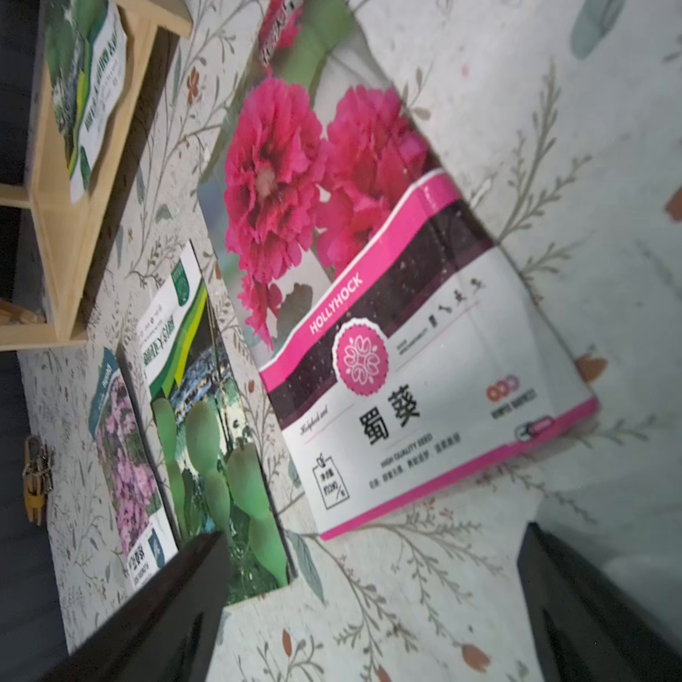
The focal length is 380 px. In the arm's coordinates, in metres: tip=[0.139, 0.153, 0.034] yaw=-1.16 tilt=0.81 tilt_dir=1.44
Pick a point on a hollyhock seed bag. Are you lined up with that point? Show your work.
Hollyhock seed bag: pixel (419, 374)
Where the gripper would land, going straight down: (442, 510)
Offset right in the image: about -0.009 m
Offset up in the image: about 0.038 m
Image right, in the arm's axes = (cos(yaw), sin(yaw)) = (cos(-1.16), sin(-1.16)) = (0.399, -0.917)
Image up, in the arm's axes = (-sin(yaw), cos(yaw)) = (0.917, 0.399)
Move = offset right * image right + offset up * image up = -0.009 * (0.399, -0.917) + 0.038 * (0.917, 0.399) = (0.031, 0.023) m
Target = tip + move = (0.139, 0.153) + (0.031, 0.023) = (0.170, 0.176) m
Length of the move = sqrt(0.031^2 + 0.023^2) = 0.039 m
Lined up (within 0.02 m)? 0.039 >= 0.02, so no
